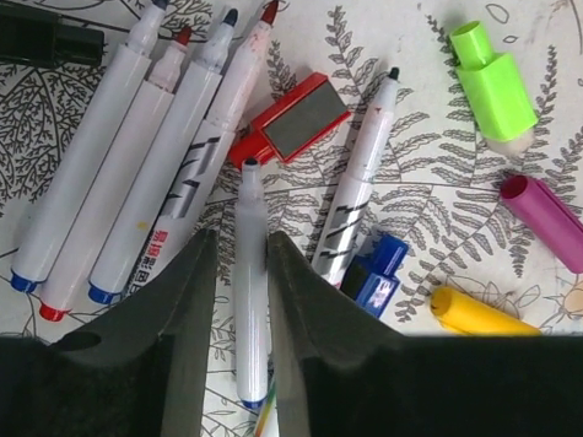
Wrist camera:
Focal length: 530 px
Input: What's your best estimate of how long the neon green cap located at (x=487, y=73) is, in mm?
Output: It's 36 mm long.
Input: Which one is more in the foreground, the magenta cap located at (x=539, y=208) or the blue cap located at (x=21, y=284)?
Output: the blue cap
Input: Checking: how far is the neon green cap located at (x=487, y=73) from the yellow cap located at (x=467, y=316), in mm?
Output: Around 79 mm.
Input: Estimate the real-world distance between the magenta cap located at (x=539, y=208) and the red cap located at (x=50, y=314). Answer in mm.
Output: Straight line: 150 mm.
Input: Camera-to-red cap located at (x=50, y=314) range, in mm?
Output: Maybe 145 mm.
